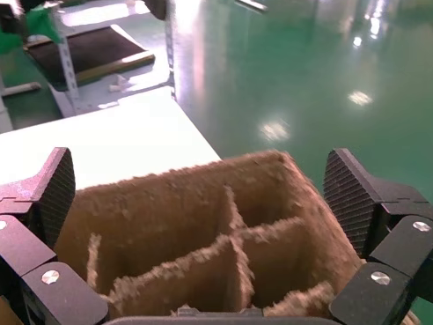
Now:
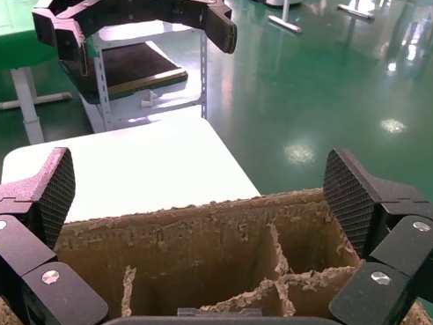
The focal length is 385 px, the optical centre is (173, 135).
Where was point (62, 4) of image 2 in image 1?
out of view
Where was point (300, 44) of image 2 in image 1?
[267, 22]
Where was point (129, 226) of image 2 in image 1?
[93, 197]
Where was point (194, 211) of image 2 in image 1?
[154, 180]
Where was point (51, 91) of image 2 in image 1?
[19, 82]
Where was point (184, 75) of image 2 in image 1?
[151, 57]
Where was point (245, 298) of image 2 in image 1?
[203, 254]
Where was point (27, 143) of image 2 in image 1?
out of view
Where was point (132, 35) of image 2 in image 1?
[96, 20]
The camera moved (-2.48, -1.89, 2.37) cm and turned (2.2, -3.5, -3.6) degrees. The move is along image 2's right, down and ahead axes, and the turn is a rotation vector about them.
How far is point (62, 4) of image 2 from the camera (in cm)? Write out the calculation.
Same point in image 1: out of view, so can't triangulate
Depth by eye ≈ 30.6 cm
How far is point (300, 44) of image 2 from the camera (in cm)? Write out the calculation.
Same point in image 1: (267, 22)
Lens distortion: small
Without the rotation = (267, 22) rotated by (-2.2, 3.5, 3.6) degrees = (298, 43)
Disparity in x = 298 - 300 = -2 px, too small to triangulate
Depth by eye ≈ 374.8 cm
